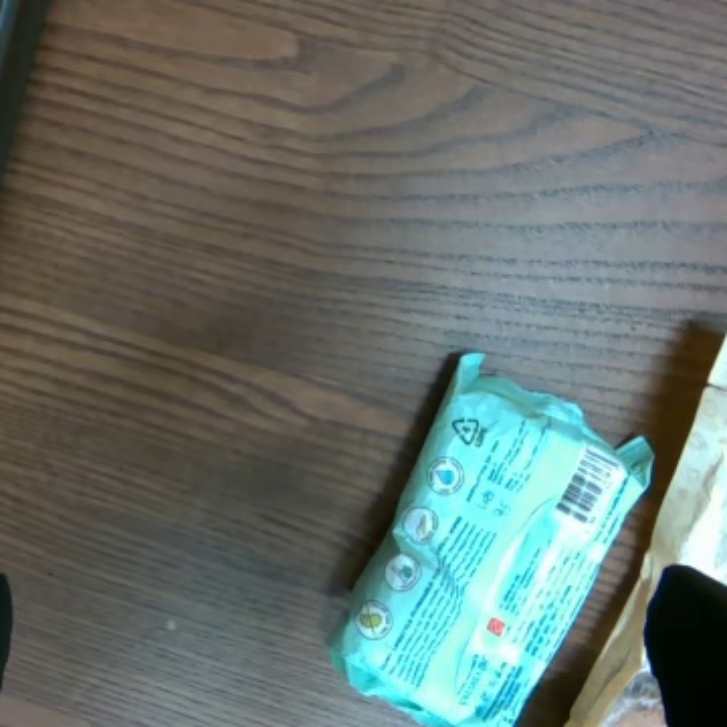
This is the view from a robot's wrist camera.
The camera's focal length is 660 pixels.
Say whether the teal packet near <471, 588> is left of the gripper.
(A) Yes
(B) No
B
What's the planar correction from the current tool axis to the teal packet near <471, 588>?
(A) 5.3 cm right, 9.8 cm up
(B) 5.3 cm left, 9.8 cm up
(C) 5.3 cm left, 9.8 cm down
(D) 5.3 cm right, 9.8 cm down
D
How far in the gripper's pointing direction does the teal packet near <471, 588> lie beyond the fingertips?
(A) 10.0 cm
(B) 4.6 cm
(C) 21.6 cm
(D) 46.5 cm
A
